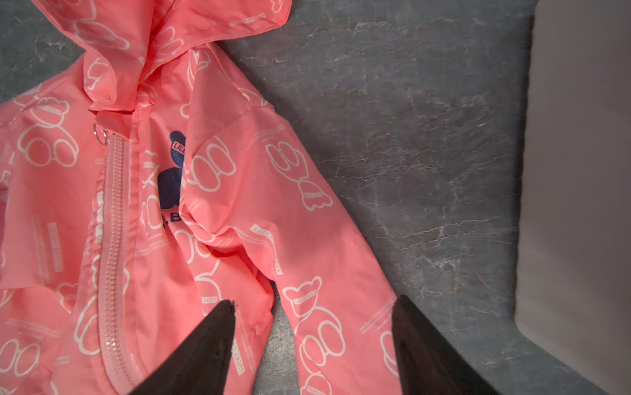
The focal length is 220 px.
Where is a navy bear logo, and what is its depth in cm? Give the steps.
Position in the image: (173, 178)
Edge pixels: (166, 209), (174, 131)
Span in the image = √((174 - 166)² + (209 - 131)²) = 78 px
Physical span ≈ 6.8 cm
Distance from the camera = focal length × physical span / span in the image = 220 × 6.8 / 78 = 19.2 cm
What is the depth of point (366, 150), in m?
0.228
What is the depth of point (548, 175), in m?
0.186
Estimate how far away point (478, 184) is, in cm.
22.1
